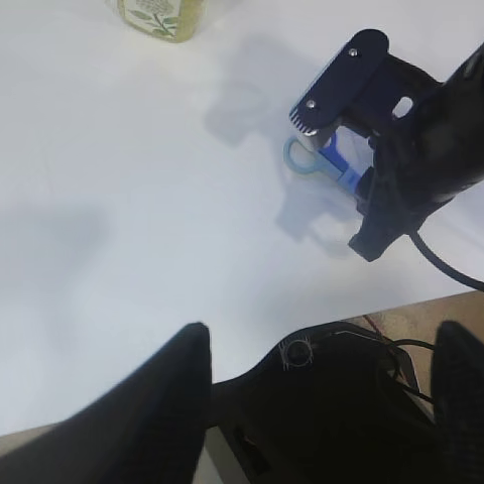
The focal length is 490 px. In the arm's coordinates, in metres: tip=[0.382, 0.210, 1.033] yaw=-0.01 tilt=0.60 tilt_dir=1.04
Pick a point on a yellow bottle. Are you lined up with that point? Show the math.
Yellow bottle: at (170, 20)
Spot straight below the gripper: (202, 313)
Error right in the picture ≈ -0.035 m
Error up in the picture ≈ 0.213 m
Picture right, in the arm's axes = (cos(yaw), sin(yaw)) = (cos(-0.01), sin(-0.01)) = (1.000, -0.010)
Picture up, in the arm's axes = (-sin(yaw), cos(yaw)) = (0.010, 1.000)
Move = error right × picture right + error up × picture up = -0.035 × (1.000, -0.010) + 0.213 × (0.010, 1.000) = (-0.033, 0.213) m
New position = tip + move = (0.382, 0.210) + (-0.033, 0.213) = (0.349, 0.423) m
Distance to move = √((-0.033)² + 0.213²) = 0.216 m
Lined up (within 0.02 m)? 0.216 ≥ 0.02, so no
